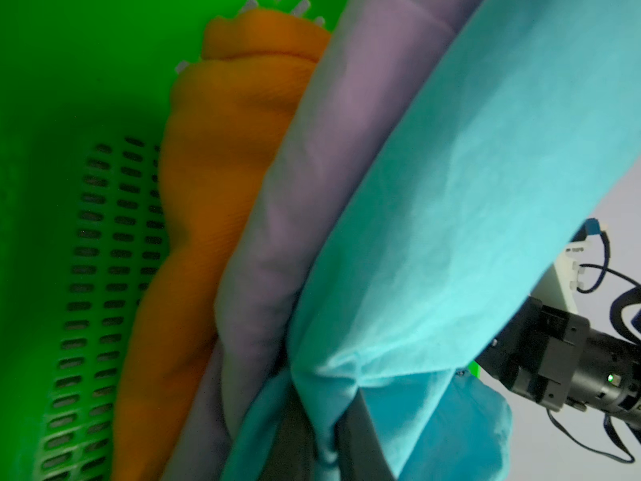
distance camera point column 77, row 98 Roughly 9.5 centimeters from the viewpoint.
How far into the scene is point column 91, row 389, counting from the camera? 10.5 centimeters.
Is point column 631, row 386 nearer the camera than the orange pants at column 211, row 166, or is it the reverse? The orange pants at column 211, row 166 is closer to the camera.
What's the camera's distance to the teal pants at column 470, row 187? Maybe 5.4 centimeters.
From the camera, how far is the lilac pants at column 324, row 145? Estimated at 6.3 centimeters.
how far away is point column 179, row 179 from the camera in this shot 8.8 centimeters from the camera.
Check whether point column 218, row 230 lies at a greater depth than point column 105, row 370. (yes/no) No
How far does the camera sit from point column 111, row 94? The camera is 10.3 centimeters from point column 111, row 94.
